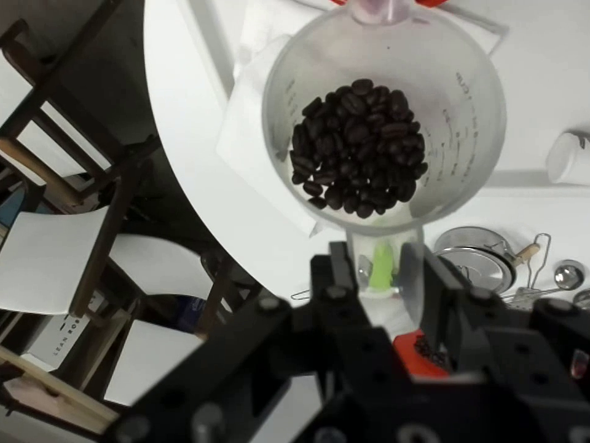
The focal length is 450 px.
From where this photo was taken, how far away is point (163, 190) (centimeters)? 186.3 cm.
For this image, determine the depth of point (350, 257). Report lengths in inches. 6.1 in.
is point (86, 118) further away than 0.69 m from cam Yes.
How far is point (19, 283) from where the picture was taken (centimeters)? 119.9 cm.
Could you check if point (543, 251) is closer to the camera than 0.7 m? Yes.
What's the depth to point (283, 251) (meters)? 0.699 m.
